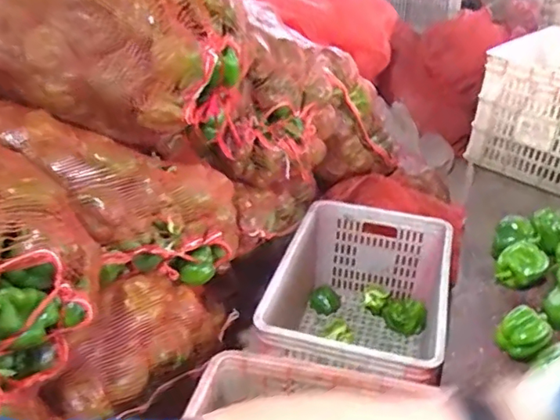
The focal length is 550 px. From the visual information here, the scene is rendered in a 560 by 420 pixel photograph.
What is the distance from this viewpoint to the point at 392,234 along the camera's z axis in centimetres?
134.6

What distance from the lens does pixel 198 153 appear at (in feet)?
3.571

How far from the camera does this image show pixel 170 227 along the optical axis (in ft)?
3.075

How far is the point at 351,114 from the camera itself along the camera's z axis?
140.8 cm

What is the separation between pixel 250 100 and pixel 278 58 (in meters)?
0.112

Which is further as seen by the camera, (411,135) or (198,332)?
(411,135)

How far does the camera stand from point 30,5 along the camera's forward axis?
0.996 meters

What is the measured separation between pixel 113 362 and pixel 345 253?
70.4 cm

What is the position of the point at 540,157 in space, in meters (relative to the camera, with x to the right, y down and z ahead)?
(0.617, -0.124, 1.281)

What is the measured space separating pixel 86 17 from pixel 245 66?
0.303 m

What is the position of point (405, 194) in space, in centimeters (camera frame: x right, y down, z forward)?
(34.1, -4.1, 148.7)

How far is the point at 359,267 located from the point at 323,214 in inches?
6.64

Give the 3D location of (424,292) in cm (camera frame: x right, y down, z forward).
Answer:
(36.2, 20.7, 134.6)

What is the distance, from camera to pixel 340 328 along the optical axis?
130.0cm

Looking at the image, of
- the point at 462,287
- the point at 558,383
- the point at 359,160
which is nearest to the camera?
the point at 558,383

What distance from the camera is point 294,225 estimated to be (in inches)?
52.21

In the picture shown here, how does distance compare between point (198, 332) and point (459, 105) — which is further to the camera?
point (459, 105)

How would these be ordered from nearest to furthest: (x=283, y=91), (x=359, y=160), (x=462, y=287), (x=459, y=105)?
(x=462, y=287) < (x=283, y=91) < (x=359, y=160) < (x=459, y=105)

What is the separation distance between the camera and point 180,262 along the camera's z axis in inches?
39.15

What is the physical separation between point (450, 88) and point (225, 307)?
145.5 cm

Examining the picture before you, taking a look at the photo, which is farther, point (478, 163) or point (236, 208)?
point (478, 163)

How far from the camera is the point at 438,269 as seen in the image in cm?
132.3

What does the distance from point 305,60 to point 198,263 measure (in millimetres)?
496
